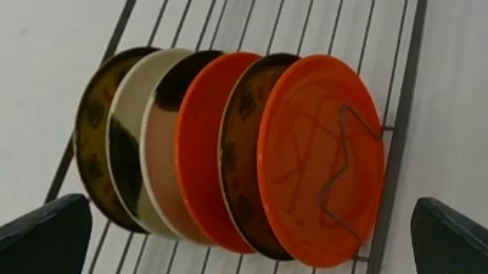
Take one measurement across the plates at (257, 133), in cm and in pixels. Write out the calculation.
Physical size: about 12.8 cm
Opposite edges: (253, 249), (260, 58)
Apparent size = sqrt((260 - 253)^2 + (249 - 58)^2) = 191 px
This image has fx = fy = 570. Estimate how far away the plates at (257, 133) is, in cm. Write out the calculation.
Depth = focal length * physical size / apparent size = 570 * 12.8 / 191 = 38.2 cm
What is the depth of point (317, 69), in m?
0.387
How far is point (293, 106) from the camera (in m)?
0.369
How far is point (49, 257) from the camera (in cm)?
12.4
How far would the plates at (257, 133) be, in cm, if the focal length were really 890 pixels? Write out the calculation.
Depth = focal length * physical size / apparent size = 890 * 12.8 / 191 = 59.6 cm
